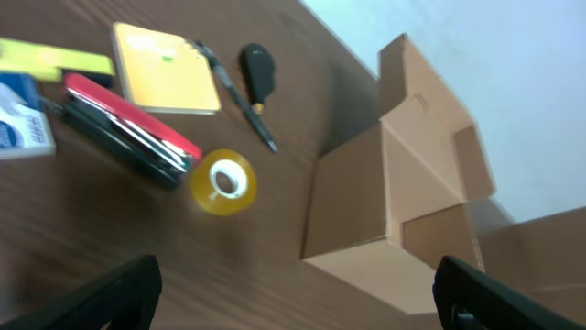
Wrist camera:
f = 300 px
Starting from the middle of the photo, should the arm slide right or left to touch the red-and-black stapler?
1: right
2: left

2

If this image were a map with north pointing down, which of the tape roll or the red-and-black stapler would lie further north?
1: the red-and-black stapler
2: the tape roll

2

